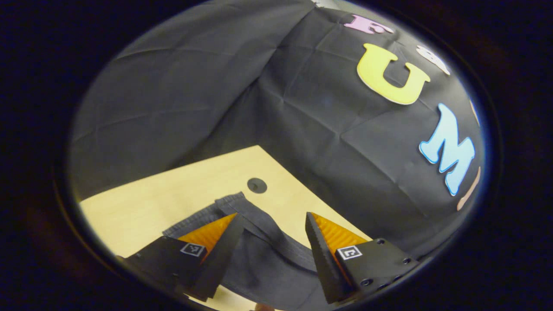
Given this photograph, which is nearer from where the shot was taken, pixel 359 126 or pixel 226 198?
pixel 226 198

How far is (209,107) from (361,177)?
0.876m

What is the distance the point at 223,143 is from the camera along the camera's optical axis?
1.040 metres

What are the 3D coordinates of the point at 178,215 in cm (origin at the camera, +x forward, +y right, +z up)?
(21.5, -20.8, -14.4)

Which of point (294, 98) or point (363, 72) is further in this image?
point (294, 98)

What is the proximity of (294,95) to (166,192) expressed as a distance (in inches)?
27.10

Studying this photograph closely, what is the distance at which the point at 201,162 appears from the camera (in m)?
0.372

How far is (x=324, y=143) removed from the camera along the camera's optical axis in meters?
0.562

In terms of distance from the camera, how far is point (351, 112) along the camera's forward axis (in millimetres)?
474

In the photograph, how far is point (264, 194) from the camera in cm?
36.9

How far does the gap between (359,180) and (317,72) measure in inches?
22.78

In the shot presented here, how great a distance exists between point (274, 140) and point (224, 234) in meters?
0.673

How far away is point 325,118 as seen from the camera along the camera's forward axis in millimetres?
550

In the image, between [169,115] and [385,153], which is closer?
[385,153]

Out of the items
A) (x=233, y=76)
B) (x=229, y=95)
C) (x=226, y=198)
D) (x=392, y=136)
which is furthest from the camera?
(x=229, y=95)

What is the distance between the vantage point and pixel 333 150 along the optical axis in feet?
1.767

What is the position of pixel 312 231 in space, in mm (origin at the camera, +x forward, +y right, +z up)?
(103, 32, -75)

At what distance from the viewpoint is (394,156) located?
0.378 metres

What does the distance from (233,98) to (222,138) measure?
368 millimetres

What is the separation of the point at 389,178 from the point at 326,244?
1.651ft

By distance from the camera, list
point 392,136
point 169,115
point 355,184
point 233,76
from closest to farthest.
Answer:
point 392,136
point 355,184
point 169,115
point 233,76

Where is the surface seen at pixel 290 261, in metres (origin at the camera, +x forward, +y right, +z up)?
(0.206, 0.029, -0.248)

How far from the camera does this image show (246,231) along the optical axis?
24.6 cm
